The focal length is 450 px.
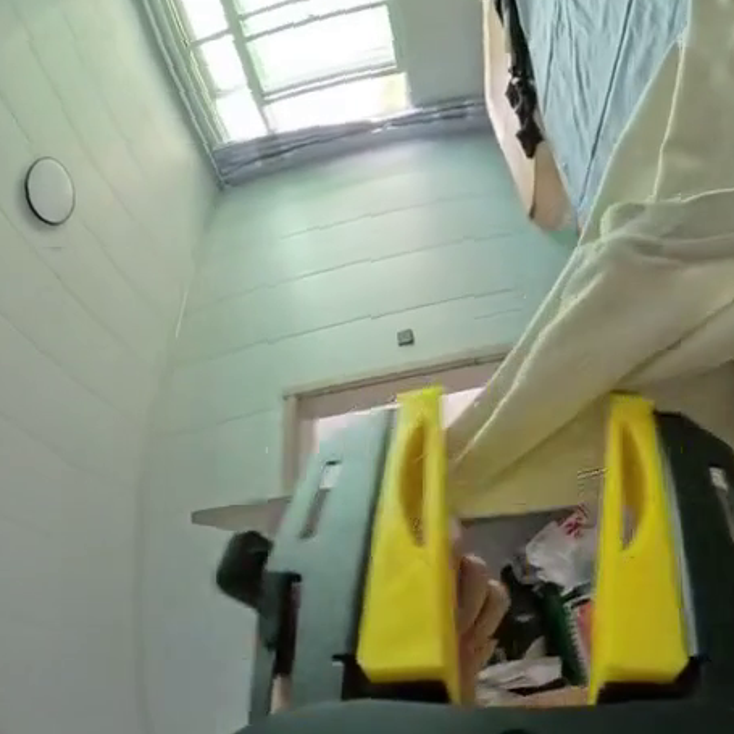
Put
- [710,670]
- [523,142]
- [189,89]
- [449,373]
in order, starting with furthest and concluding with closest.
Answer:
[189,89] → [449,373] → [523,142] → [710,670]

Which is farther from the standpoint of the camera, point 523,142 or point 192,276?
point 192,276

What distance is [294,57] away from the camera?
3866 mm

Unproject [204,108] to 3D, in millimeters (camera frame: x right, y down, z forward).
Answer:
(-1803, -2536, 4202)

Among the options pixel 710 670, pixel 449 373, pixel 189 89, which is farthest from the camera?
pixel 189 89

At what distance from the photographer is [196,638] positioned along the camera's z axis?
8.550 feet

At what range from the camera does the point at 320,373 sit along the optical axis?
3326mm

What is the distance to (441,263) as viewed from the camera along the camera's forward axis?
3.499m

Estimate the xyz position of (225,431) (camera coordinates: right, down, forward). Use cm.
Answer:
(-105.6, 44.2, 331.6)

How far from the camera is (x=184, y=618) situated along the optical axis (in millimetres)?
2695

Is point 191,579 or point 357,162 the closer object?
point 191,579

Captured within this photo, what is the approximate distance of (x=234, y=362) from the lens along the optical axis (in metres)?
3.605

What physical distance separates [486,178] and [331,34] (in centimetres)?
202.2

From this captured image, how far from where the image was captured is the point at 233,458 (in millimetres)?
3180

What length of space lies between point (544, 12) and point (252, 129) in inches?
169.33

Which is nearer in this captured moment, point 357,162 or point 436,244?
point 436,244

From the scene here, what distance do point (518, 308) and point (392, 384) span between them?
105.5 cm

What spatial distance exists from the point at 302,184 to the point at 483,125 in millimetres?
1864

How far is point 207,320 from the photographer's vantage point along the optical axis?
3925 mm

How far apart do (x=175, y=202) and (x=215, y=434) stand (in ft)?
7.416

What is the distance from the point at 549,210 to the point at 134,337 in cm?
320.5

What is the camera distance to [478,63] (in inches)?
143.22

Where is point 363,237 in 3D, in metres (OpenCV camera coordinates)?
(-0.063, -1.092, 3.860)
